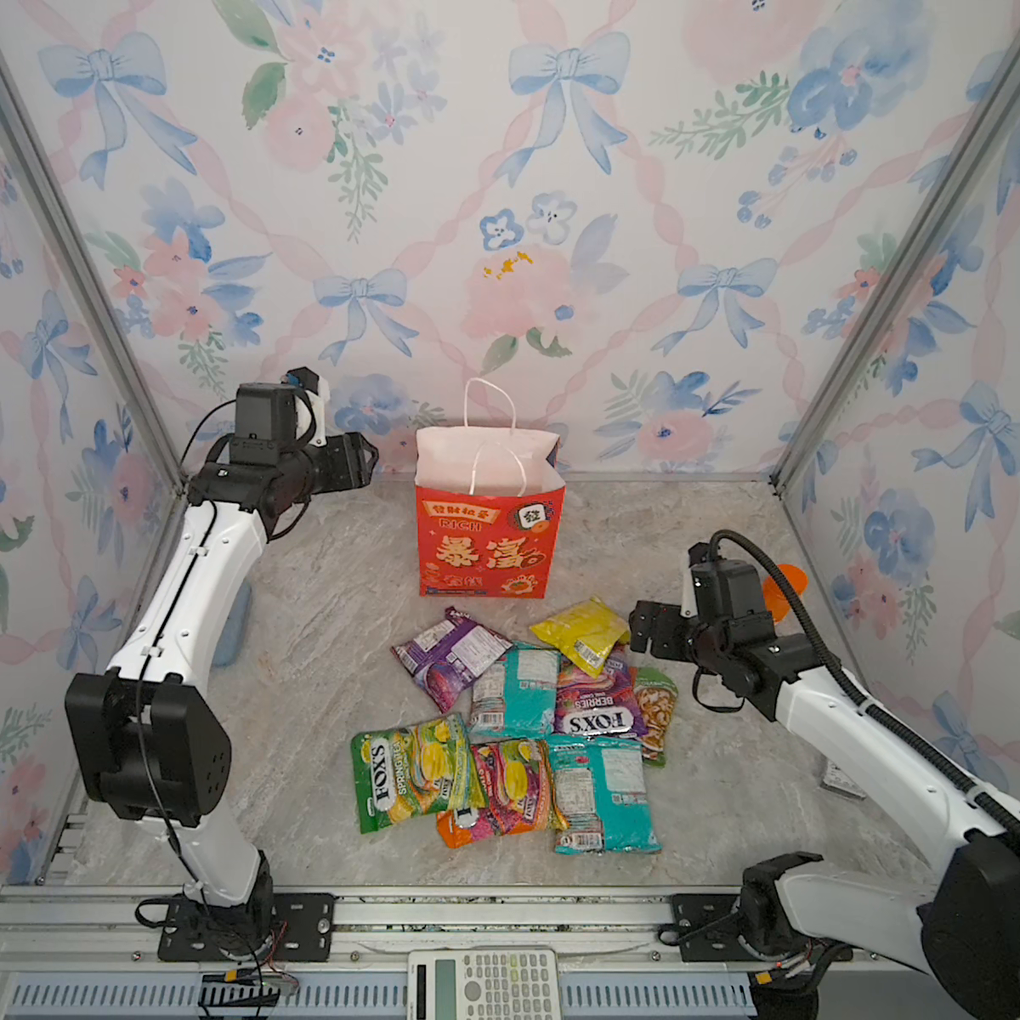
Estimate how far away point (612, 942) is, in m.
0.750
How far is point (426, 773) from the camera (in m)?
0.833
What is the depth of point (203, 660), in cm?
49.5
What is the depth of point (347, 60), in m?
0.762
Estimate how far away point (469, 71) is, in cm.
77.5
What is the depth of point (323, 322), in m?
1.017
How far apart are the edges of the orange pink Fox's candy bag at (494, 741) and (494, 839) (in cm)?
12.2
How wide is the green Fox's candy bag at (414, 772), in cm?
16.3
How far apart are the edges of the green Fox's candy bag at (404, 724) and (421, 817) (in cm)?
12.3
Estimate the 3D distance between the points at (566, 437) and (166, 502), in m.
0.788
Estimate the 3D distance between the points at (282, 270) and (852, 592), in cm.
105.9
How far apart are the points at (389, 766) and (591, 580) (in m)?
0.461
